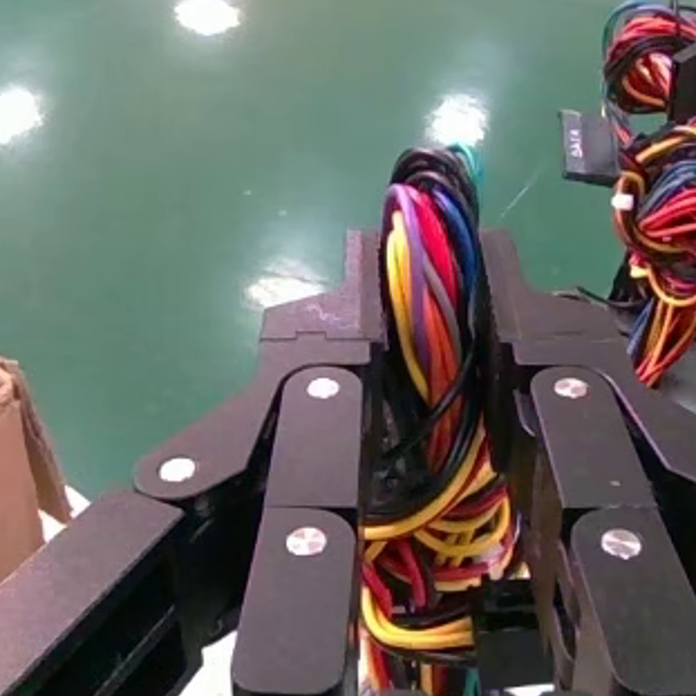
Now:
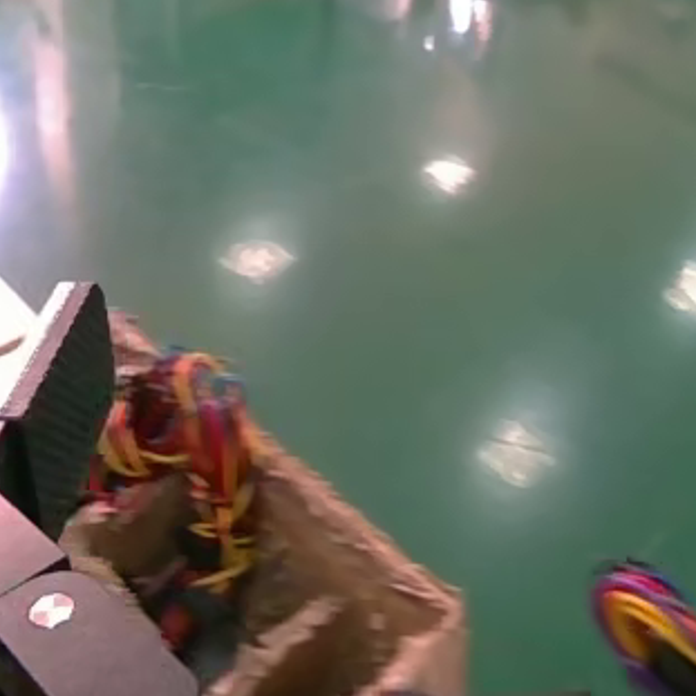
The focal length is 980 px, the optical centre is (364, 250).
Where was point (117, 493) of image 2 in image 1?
out of view
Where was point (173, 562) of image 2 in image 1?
out of view
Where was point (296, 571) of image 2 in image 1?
out of view
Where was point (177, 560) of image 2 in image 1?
out of view
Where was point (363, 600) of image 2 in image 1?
out of view
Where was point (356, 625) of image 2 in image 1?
out of view
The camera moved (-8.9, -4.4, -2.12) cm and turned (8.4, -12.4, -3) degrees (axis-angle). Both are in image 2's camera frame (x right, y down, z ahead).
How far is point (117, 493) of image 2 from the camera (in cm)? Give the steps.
In image 1: out of view, so can't triangulate
Depth by eye ≈ 43.7 cm
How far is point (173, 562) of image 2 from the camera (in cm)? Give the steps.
In image 1: out of view, so can't triangulate
Depth by eye ≈ 44.3 cm
